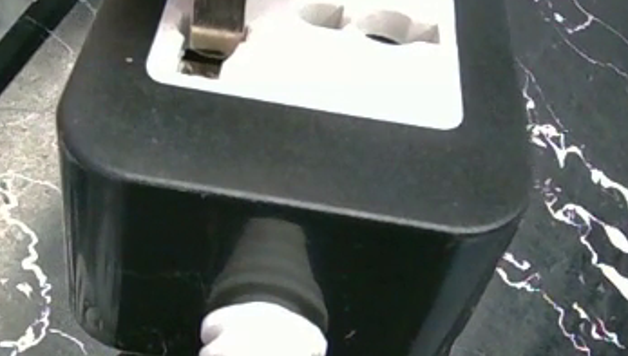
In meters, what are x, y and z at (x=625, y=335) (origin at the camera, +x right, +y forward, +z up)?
(0.123, 0.318, -0.063)

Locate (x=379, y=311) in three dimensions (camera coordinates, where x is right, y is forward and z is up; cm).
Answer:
(0.7, 8.5, -1.5)

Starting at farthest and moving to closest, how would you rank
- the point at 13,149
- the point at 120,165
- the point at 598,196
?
the point at 598,196
the point at 13,149
the point at 120,165

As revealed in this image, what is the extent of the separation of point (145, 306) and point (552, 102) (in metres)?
0.27

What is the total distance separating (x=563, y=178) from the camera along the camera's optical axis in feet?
1.06

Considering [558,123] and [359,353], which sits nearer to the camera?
[359,353]

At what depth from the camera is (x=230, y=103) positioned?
82 millimetres

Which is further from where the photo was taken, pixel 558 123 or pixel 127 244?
pixel 558 123

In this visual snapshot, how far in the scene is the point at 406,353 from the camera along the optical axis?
0.295ft

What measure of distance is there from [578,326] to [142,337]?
0.826ft

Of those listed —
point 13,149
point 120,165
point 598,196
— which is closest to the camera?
point 120,165

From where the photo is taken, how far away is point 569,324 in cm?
30.9

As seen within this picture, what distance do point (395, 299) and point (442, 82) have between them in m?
0.02

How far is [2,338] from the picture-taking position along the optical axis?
0.752 ft

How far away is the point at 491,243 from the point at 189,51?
3.8 centimetres

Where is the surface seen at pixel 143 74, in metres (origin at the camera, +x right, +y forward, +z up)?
(-0.018, 0.084, 0.011)

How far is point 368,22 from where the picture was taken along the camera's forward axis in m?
0.09

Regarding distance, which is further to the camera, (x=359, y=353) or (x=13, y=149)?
(x=13, y=149)

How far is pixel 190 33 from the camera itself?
85mm

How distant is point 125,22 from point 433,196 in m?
0.04

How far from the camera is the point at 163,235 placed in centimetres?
8.1

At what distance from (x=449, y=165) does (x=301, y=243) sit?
0.02 m

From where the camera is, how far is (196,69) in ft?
0.28
